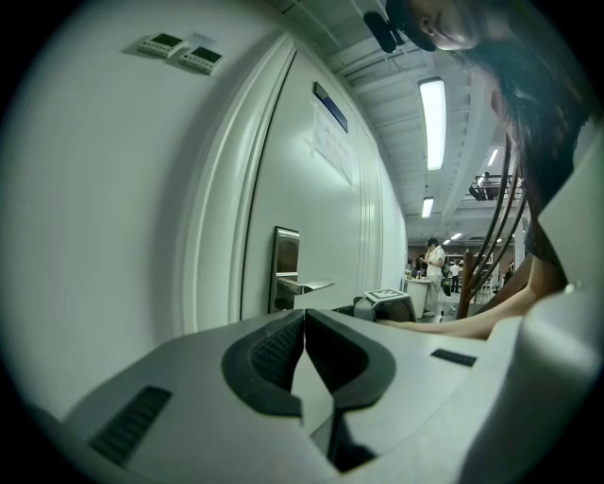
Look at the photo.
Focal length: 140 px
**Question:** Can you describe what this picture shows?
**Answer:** A fisheye view past black gripper jaws shows a pale door with a metal handle, a person leaning in on the right, and a large indoor space with ceiling lights and more people in the background.

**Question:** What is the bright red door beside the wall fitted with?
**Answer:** The door is not red but pale, and it has a metal handle.

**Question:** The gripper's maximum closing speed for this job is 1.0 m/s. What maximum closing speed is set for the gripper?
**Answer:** The maximum closing speed is 1.0 m/s.

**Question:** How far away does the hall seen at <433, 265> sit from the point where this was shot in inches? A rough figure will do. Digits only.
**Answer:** 86

